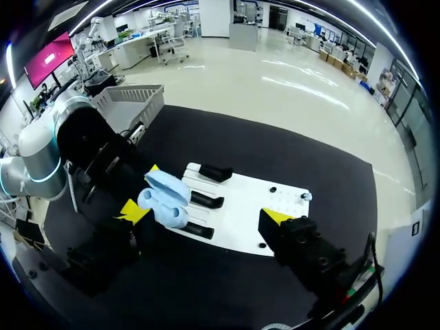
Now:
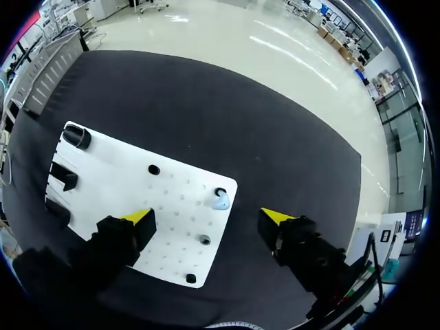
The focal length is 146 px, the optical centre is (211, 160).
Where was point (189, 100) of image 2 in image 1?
[276, 152]
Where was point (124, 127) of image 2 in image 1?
[246, 168]
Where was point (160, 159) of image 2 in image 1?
[274, 184]
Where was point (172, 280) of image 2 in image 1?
hidden
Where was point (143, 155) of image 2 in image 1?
[264, 183]
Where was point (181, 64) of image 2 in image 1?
[262, 128]
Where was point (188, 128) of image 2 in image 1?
[281, 168]
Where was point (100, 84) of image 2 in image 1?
[210, 138]
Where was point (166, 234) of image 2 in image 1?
hidden
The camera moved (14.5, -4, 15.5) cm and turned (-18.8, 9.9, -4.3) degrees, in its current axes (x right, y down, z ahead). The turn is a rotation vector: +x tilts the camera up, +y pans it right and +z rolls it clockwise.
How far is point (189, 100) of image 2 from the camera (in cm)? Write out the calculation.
In image 1: (276, 152)
Lens distortion: too large to triangulate
Depth ~ 19.7 cm
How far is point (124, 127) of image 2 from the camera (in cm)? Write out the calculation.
In image 1: (246, 168)
Lens distortion: too large to triangulate
Depth ~ 17.3 cm
